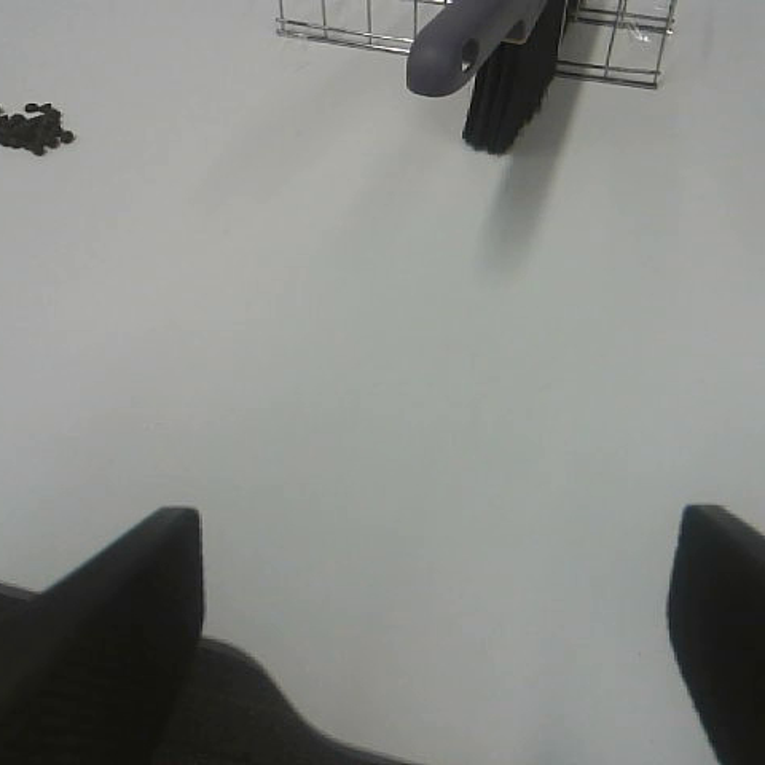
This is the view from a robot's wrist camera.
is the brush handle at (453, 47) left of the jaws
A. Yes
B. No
B
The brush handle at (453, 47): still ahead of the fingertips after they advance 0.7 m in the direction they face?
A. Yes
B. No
B
